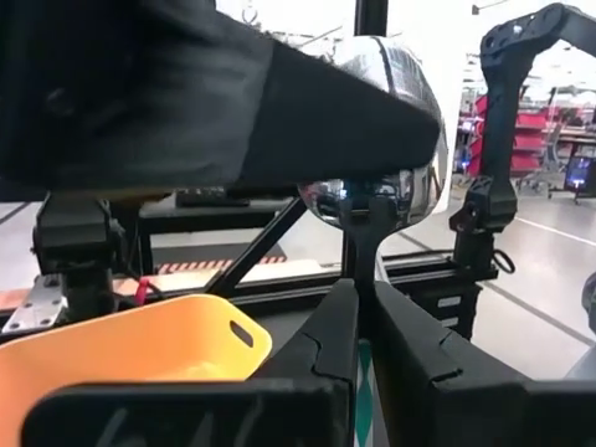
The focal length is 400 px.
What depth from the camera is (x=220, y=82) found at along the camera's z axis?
80 mm

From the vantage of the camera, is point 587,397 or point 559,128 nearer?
point 587,397

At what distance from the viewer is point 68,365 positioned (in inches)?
14.17

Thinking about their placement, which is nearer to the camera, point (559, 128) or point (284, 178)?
point (284, 178)

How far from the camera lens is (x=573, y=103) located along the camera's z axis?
167.27 inches

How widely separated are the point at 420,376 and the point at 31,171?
0.077m

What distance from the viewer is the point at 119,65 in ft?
0.258

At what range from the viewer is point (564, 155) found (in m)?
4.435

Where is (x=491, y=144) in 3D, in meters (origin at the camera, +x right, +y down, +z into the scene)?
(0.313, -0.128, 0.631)

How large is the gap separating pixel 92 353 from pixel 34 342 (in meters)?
0.047

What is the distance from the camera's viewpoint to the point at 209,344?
1.384 ft

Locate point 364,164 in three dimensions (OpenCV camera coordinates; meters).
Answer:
(0.014, -0.013, 0.085)

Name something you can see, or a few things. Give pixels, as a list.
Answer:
- shiny bowl (417, 82)

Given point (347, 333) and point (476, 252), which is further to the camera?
point (476, 252)

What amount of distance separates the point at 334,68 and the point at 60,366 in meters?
0.381

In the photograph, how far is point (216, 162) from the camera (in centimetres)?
8.2

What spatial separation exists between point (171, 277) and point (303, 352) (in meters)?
0.614

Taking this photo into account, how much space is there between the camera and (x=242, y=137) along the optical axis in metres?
0.081
